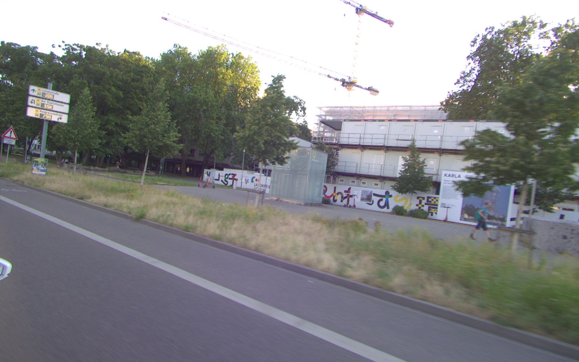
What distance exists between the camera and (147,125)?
17.2m

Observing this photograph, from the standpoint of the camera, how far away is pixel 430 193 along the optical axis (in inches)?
1072

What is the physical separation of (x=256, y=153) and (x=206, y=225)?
4.87 meters

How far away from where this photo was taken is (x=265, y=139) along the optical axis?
11.7 m

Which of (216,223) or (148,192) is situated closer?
(216,223)

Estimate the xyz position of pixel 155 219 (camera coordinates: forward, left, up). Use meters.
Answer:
(8.49, 3.87, -0.83)

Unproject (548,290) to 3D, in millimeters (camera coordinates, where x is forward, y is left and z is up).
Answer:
(4597, -3985, -1506)

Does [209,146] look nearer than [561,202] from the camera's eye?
No

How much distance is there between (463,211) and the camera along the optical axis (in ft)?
79.6

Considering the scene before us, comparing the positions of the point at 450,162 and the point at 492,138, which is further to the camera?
the point at 450,162

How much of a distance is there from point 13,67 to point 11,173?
4456cm

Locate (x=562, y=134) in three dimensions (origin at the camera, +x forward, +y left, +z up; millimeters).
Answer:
(7554, -6904, 1323)

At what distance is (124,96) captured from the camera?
43.0 metres

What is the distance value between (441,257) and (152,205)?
29.4 ft

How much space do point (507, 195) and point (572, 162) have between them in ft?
61.4

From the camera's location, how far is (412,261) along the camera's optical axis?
6197mm

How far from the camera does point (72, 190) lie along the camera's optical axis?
1314 cm

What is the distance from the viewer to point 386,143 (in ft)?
96.8

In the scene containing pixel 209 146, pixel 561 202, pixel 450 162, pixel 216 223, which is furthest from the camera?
pixel 209 146

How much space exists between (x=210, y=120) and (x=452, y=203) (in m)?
38.0

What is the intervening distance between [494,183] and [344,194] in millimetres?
22596

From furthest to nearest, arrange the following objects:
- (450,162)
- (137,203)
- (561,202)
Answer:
1. (450,162)
2. (561,202)
3. (137,203)

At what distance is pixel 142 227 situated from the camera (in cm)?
821
